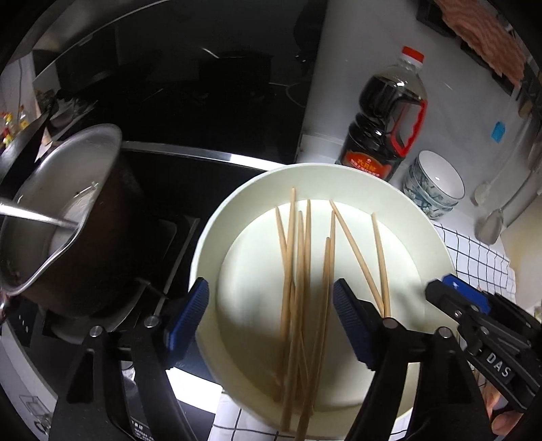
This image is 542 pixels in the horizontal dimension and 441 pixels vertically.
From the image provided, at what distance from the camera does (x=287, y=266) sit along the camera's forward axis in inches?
8.47

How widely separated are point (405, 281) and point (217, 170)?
1.099 feet

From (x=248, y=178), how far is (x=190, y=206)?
0.105 m

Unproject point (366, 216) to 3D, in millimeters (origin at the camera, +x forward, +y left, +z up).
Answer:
(276, -137, 15)

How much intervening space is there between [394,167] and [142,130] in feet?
1.550

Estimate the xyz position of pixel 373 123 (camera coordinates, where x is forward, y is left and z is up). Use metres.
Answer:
(0.229, -0.138, 0.139)

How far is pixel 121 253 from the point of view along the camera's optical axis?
13.7 cm

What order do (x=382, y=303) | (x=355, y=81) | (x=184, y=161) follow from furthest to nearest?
(x=184, y=161)
(x=355, y=81)
(x=382, y=303)

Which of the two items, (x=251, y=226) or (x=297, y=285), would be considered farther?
(x=251, y=226)

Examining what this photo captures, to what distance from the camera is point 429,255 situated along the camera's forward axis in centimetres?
21.6

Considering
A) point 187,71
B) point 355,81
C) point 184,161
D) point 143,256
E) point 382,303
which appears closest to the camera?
point 143,256

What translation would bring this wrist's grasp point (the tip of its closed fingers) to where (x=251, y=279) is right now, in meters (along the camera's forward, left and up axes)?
(0.081, 0.020, -0.020)

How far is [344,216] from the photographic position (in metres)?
0.270

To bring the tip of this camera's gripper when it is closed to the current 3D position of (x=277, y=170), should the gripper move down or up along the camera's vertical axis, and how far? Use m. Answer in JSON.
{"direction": "up", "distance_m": 0.098}

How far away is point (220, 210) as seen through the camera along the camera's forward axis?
185mm

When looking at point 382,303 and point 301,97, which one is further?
point 301,97

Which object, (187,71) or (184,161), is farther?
(184,161)

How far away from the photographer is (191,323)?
0.083m

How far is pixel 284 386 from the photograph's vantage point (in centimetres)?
15.0

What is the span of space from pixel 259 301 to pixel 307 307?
4.9 centimetres

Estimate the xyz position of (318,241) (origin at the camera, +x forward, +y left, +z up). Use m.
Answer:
(0.246, -0.058, -0.017)

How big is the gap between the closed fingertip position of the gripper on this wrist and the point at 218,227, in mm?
84

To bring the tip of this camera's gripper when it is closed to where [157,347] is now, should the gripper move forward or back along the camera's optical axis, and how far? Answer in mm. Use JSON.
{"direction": "back", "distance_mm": 72}

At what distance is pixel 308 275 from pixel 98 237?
19.9cm

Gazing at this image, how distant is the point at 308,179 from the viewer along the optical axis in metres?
0.251

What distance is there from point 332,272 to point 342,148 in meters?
0.199

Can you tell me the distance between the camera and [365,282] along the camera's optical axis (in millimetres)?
222
